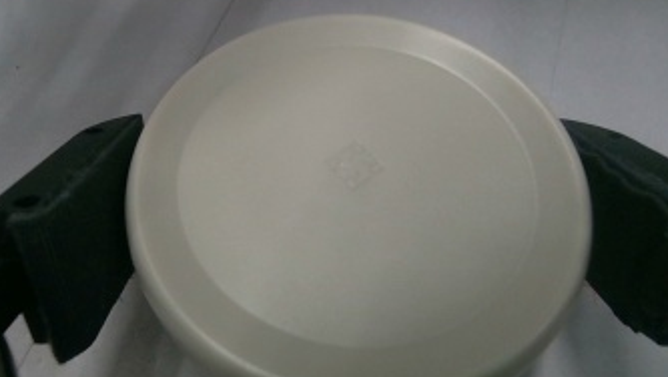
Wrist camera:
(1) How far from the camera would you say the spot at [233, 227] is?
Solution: Approximately 7.6 centimeters.
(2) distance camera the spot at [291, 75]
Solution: Approximately 9.1 centimeters.
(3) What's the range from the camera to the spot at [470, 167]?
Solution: Approximately 8.3 centimeters.
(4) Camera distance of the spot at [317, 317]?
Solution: Approximately 6.9 centimeters.
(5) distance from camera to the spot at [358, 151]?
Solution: Approximately 8.5 centimeters.
